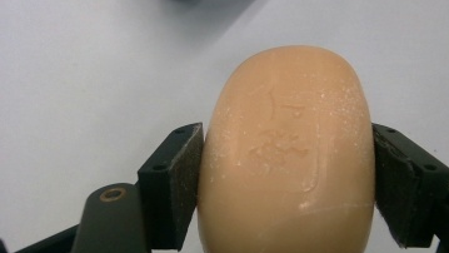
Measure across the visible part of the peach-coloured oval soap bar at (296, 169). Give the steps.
Physical size ≈ 5.5 cm
Opposite edges: (201, 164), (372, 174)
Size in pixels = √((372 - 201)² + (174 - 164)²) = 171 px
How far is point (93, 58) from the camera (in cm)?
19.8
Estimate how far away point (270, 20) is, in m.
0.20
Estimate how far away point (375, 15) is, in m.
0.20
